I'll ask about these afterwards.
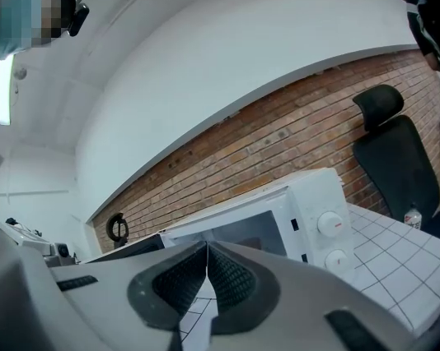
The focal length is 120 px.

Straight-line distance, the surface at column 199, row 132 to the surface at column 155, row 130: 29.8 centimetres.
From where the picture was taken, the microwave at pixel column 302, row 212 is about 17.7 centimetres away.
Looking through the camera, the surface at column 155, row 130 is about 74.1 centimetres away.
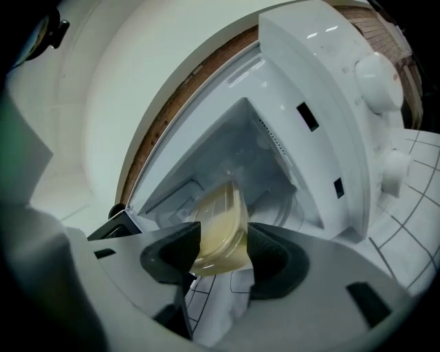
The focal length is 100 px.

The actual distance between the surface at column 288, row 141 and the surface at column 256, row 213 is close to 19.0 centimetres.
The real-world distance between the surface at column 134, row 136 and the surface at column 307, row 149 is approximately 80.9 centimetres.
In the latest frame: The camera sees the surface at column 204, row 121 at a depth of 8.6 centimetres.
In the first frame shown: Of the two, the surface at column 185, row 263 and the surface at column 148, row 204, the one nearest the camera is the surface at column 185, row 263.
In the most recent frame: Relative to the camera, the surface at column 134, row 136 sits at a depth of 52.5 centimetres.
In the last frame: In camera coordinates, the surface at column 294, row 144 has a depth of 7.4 centimetres.
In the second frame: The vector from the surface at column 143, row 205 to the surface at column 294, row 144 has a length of 23.5 centimetres.
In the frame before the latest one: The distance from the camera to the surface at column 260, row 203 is 23.0 centimetres.
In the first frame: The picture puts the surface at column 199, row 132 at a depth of 72.6 centimetres.
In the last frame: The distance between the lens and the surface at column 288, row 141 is 7.5 centimetres.
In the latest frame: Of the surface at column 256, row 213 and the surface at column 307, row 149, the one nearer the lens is the surface at column 307, row 149.
